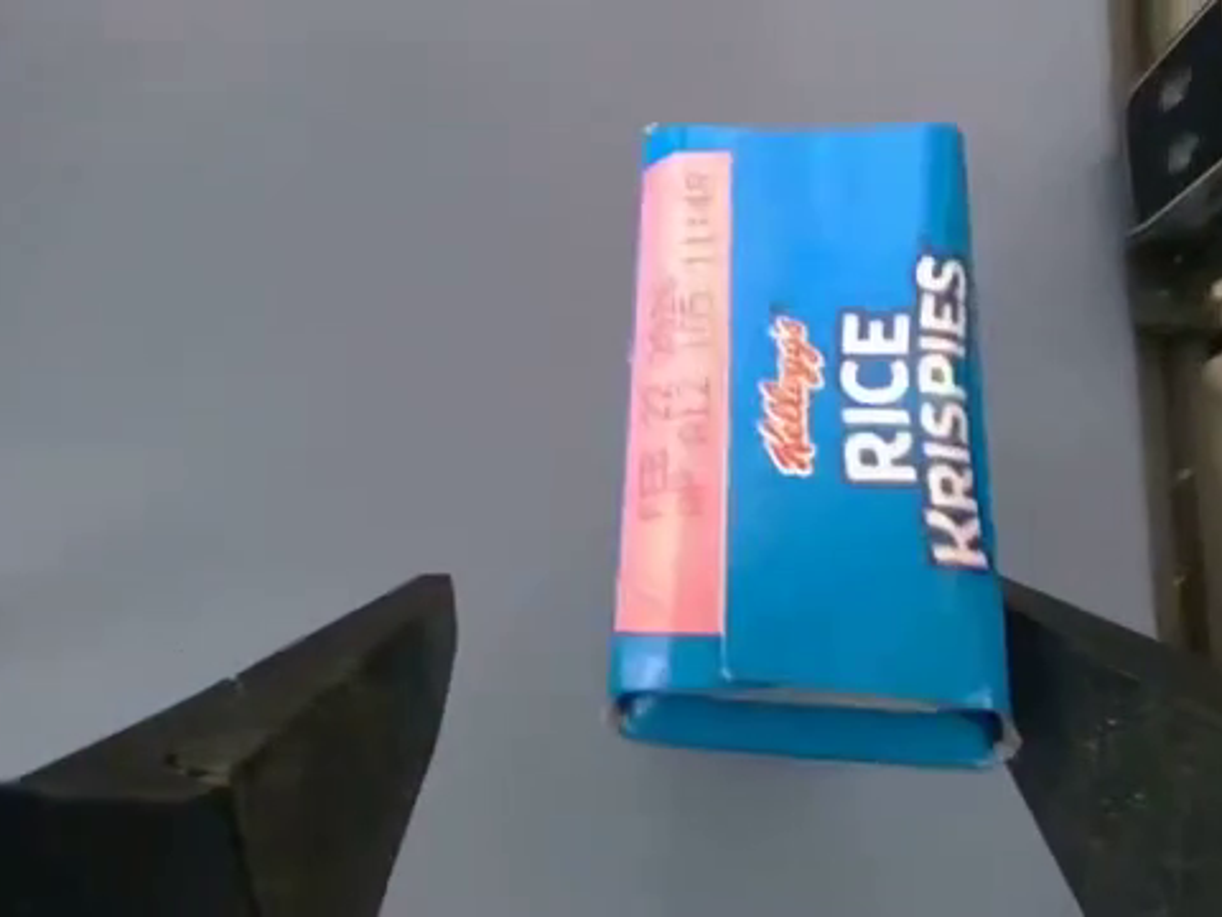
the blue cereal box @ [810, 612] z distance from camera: 2.9 in
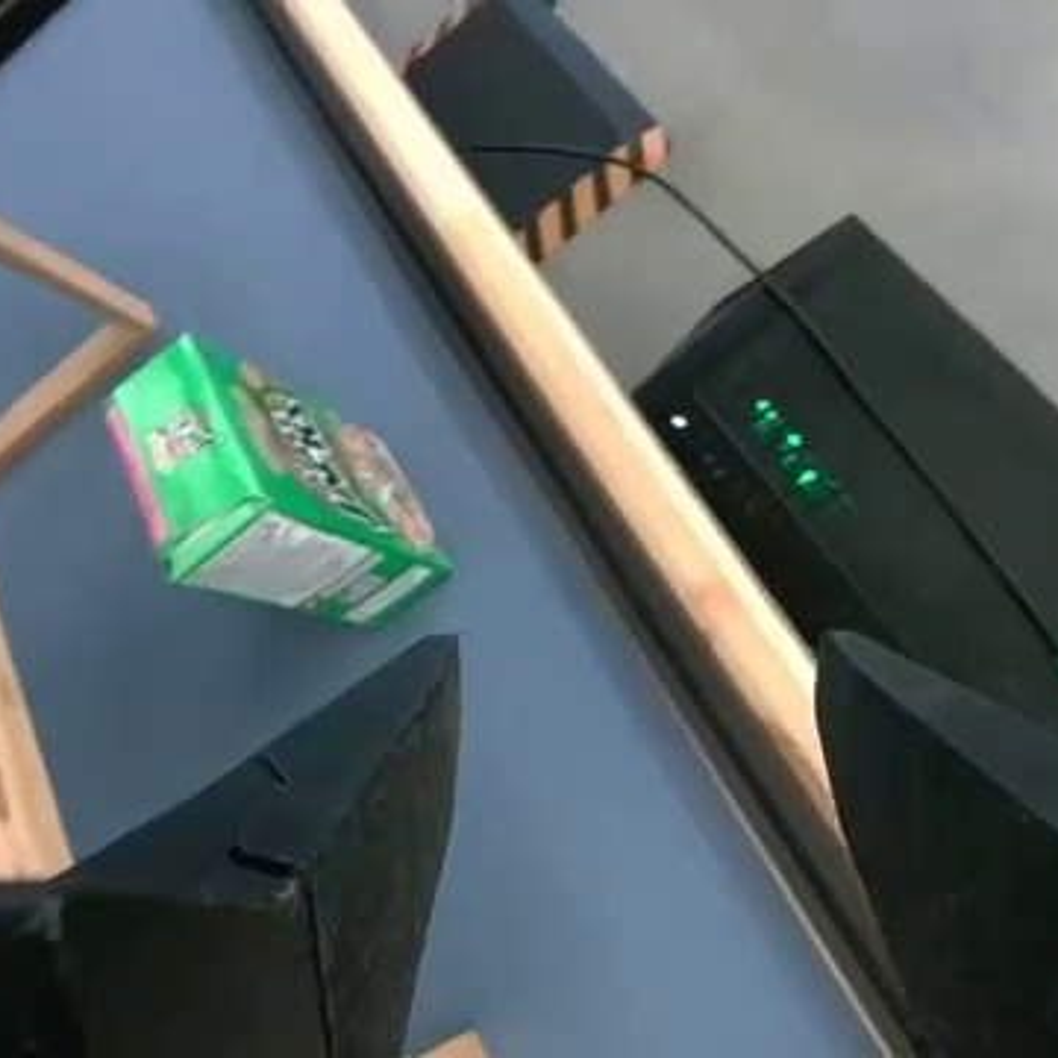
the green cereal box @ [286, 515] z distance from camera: 11.8 in
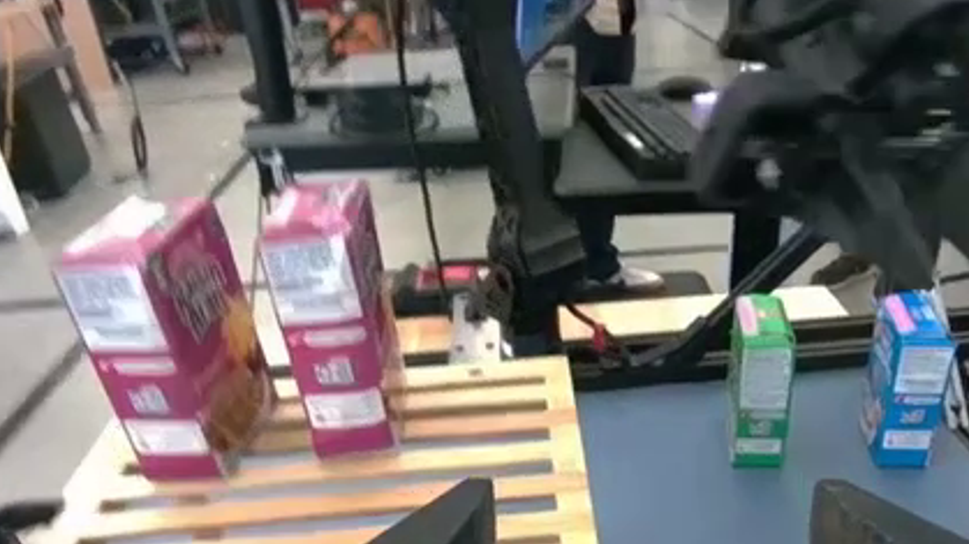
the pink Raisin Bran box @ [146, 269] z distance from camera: 12.2 in
